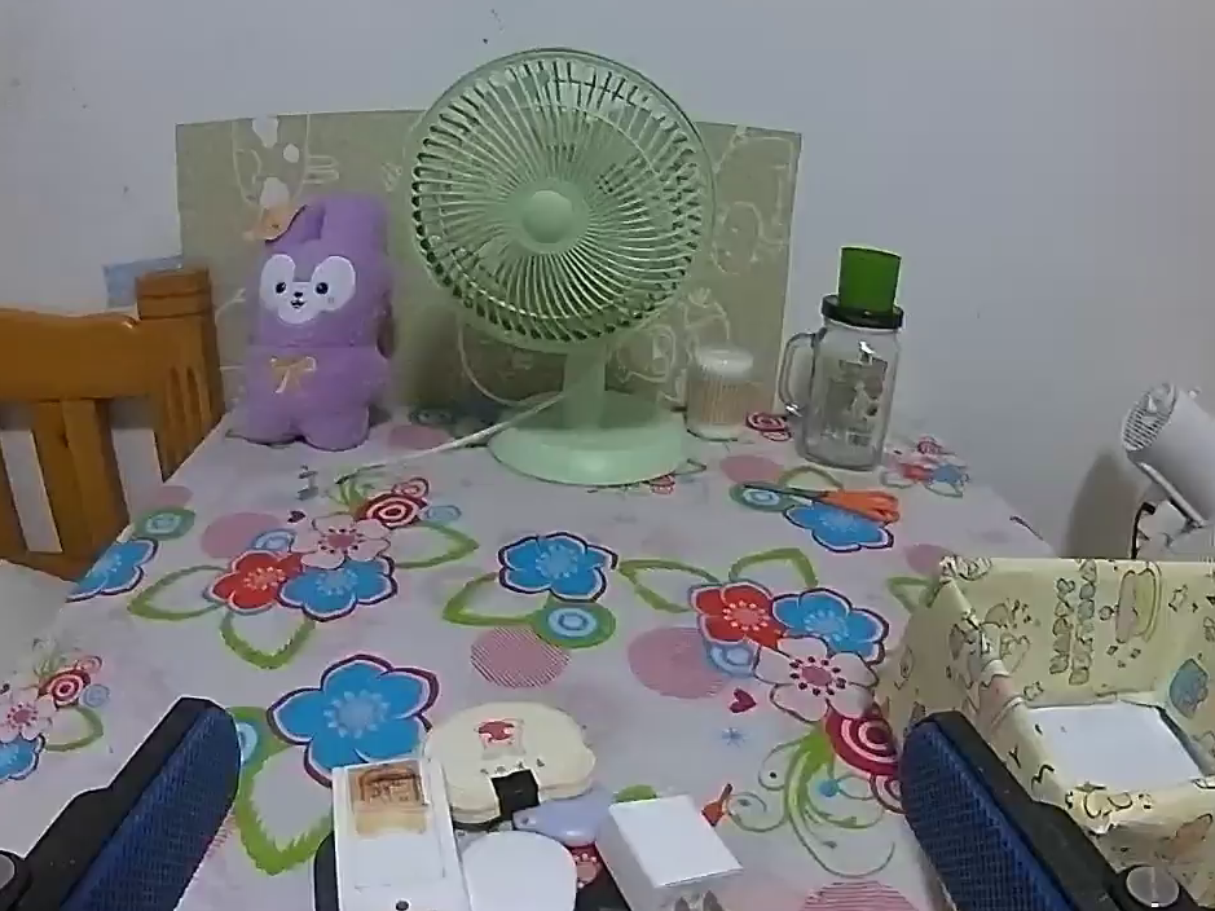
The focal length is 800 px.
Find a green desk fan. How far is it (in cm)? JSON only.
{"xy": [559, 183], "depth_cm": 48.5}
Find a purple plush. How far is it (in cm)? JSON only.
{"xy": [322, 287], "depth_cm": 63.9}
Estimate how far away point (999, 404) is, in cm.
79.7
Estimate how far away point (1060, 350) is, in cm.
77.1
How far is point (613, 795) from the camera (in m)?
0.327
